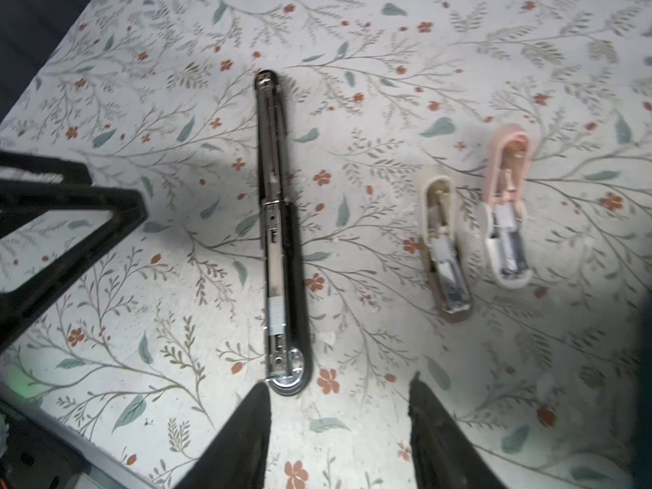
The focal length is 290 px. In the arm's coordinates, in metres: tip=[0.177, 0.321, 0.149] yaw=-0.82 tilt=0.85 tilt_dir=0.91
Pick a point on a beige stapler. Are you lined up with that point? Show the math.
Beige stapler: at (443, 247)
Going straight down, the gripper lands at: (371, 372)
Error right in the picture ≈ 0.061 m
Error up in the picture ≈ 0.083 m
Picture right, in the arm's axes = (cos(yaw), sin(yaw)) = (cos(-0.82), sin(-0.82)) = (0.682, -0.731)
Picture up, in the arm's axes = (-sin(yaw), cos(yaw)) = (0.731, 0.682)
Move = error right · picture right + error up · picture up = 0.061 · (0.682, -0.731) + 0.083 · (0.731, 0.682) = (0.102, 0.012) m
Target = tip + move = (0.177, 0.321) + (0.102, 0.012) = (0.279, 0.333) m
Length of the move = √(0.102² + 0.012²) = 0.103 m
Lined up (within 0.02 m)? 0.103 ≥ 0.02, so no
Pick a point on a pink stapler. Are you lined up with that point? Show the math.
Pink stapler: at (507, 207)
Going straight down, the gripper lands at: (371, 372)
Error right in the picture ≈ 0.112 m
Error up in the picture ≈ 0.110 m
Picture right, in the arm's axes = (cos(yaw), sin(yaw)) = (cos(-0.82), sin(-0.82)) = (0.682, -0.731)
Picture up, in the arm's axes = (-sin(yaw), cos(yaw)) = (0.731, 0.682)
Move = error right · picture right + error up · picture up = 0.112 · (0.682, -0.731) + 0.110 · (0.731, 0.682) = (0.157, -0.007) m
Target = tip + move = (0.177, 0.321) + (0.157, -0.007) = (0.334, 0.314) m
Length of the move = √(0.157² + (-0.007)²) = 0.157 m
Lined up (within 0.02 m)? 0.157 ≥ 0.02, so no
